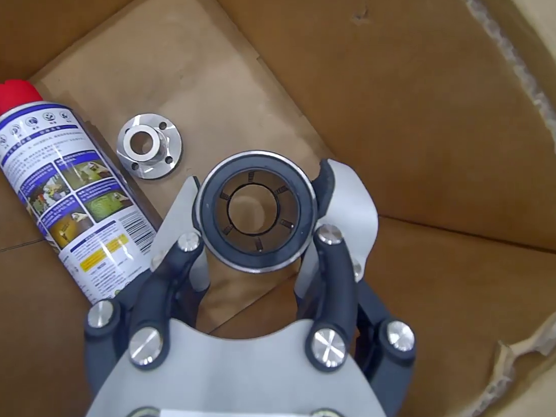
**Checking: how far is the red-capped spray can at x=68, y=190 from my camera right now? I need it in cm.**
14.8 centimeters

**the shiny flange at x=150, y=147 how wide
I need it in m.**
0.056 meters

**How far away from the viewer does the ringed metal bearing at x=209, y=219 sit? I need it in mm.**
100 millimeters

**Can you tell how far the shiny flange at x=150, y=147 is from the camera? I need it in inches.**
8.3 inches

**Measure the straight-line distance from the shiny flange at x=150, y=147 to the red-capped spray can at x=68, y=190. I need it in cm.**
7.6 centimeters

